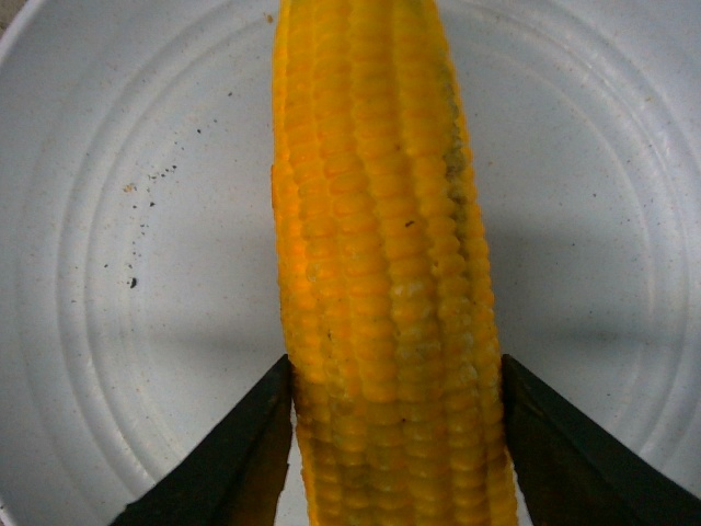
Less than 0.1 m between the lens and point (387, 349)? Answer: yes
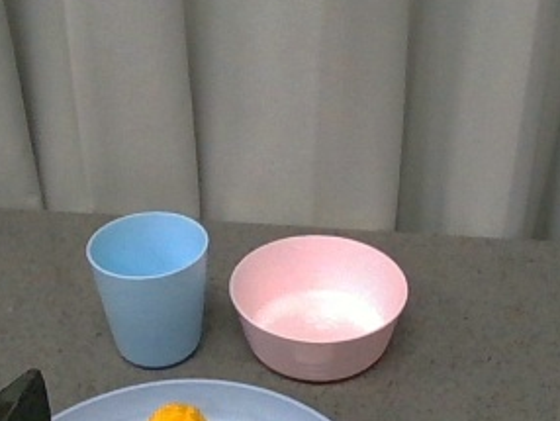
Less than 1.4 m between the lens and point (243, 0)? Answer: yes
